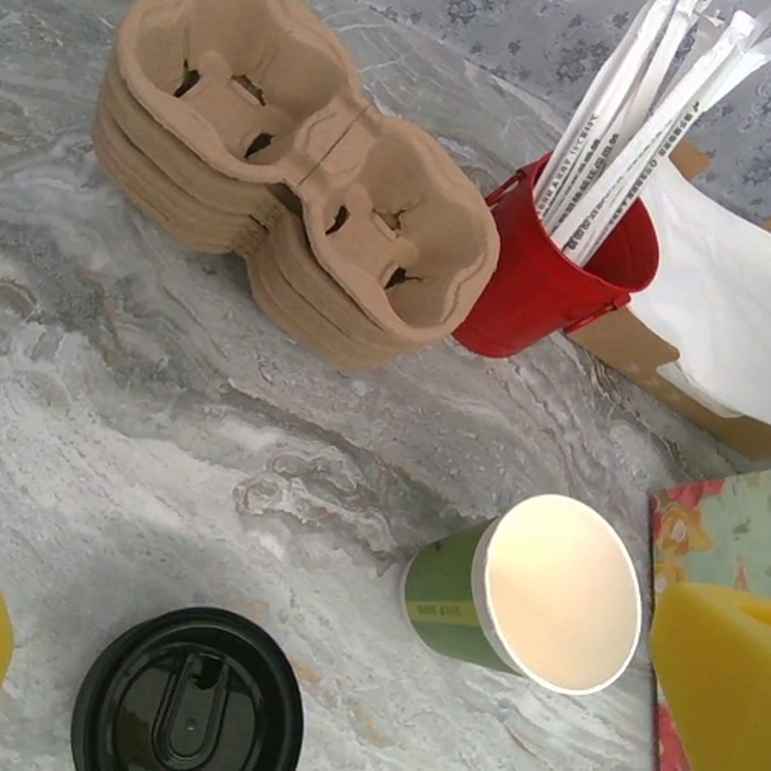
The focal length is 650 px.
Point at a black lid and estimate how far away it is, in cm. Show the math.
Location: (197, 692)
Endpoints: (81, 689), (297, 689)
Size in the image = 297 - 81 = 216 px
Real size ≈ 9.4 cm
Distance from the camera = focal length · real size / size in the image = 650 · 9.4 / 216 = 28.3 cm
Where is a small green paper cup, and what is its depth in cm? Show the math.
Location: (530, 596)
Endpoints: (425, 550), (641, 620)
Size in the image = √((641 - 425)² + (620 - 550)²) = 227 px
Real size ≈ 11.1 cm
Distance from the camera = focal length · real size / size in the image = 650 · 11.1 / 227 = 31.8 cm
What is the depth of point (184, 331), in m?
0.39
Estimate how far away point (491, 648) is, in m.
0.29
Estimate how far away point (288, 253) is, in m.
0.32
